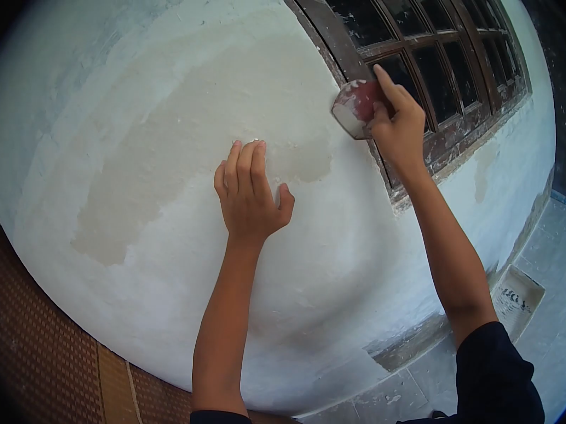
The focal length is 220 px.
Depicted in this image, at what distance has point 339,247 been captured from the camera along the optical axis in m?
0.40

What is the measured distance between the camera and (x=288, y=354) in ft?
1.76

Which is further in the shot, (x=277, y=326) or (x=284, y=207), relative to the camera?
(x=277, y=326)

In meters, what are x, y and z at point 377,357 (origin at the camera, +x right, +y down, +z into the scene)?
(0.404, 0.626, 0.716)

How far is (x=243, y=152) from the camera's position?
269 millimetres

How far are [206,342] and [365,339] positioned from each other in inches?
23.34

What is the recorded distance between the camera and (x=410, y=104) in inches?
7.92

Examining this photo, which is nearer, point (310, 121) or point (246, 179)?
point (246, 179)

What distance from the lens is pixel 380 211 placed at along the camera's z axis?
389 mm

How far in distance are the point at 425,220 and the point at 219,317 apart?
0.986 feet

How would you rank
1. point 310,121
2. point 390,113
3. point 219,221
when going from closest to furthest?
point 390,113, point 310,121, point 219,221

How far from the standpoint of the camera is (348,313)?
0.51 metres

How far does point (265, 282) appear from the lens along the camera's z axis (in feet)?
1.35

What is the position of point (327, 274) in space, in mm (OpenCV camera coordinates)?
(90, 128, 427)

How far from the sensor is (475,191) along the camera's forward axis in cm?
44.1

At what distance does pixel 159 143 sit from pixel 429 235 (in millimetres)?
403

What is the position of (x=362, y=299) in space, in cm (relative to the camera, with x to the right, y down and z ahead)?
(20.1, 22.0, 49.2)

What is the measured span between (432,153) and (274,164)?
1.222 feet

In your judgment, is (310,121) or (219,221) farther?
(219,221)

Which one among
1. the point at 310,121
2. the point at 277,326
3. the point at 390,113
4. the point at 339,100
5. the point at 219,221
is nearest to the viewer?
the point at 390,113

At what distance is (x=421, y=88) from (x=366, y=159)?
0.23 metres

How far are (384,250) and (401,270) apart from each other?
0.12m

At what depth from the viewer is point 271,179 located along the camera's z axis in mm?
333
